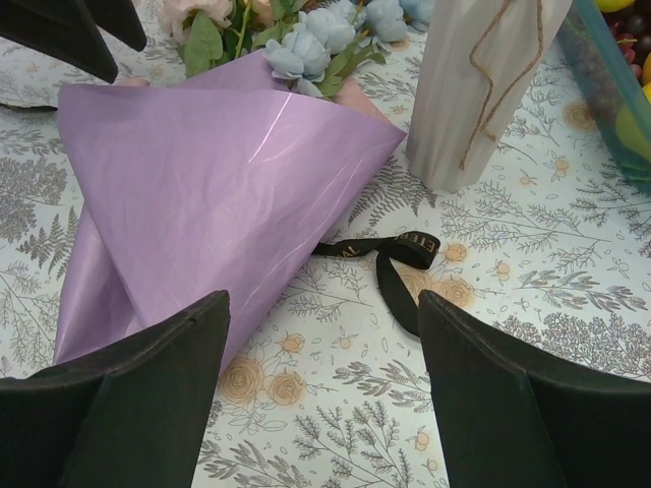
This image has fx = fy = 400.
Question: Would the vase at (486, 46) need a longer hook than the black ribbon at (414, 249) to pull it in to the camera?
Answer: no

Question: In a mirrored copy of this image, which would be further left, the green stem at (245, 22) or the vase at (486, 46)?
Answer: the vase

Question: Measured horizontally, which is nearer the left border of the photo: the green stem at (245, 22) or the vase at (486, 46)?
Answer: the green stem

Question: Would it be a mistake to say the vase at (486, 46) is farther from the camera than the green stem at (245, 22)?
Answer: yes

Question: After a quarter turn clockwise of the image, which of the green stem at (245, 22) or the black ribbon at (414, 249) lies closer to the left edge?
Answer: the black ribbon

